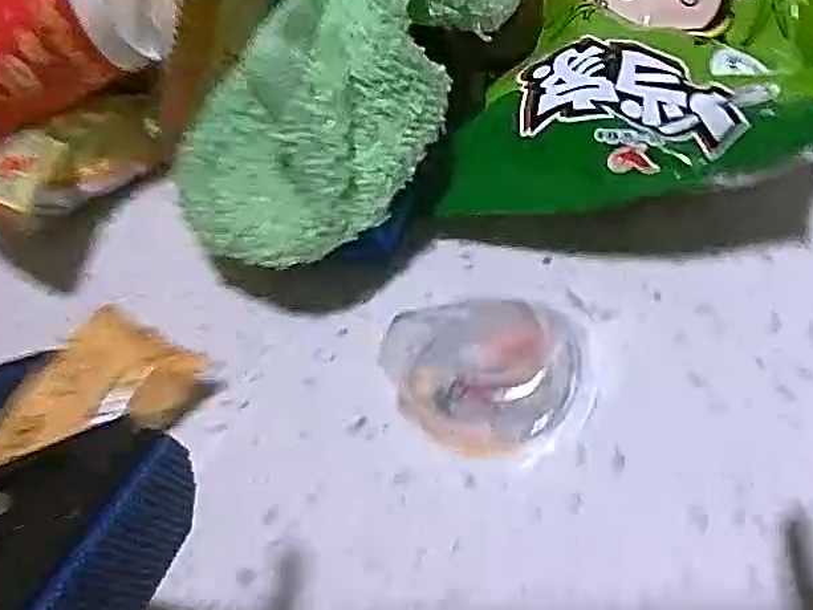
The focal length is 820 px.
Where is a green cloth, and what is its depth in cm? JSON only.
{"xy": [301, 149], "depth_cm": 17.4}
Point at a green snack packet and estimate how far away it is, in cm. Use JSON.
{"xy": [670, 70], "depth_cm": 20.4}
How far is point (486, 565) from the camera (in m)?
0.153
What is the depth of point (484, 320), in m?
0.196
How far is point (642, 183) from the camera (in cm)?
18.7
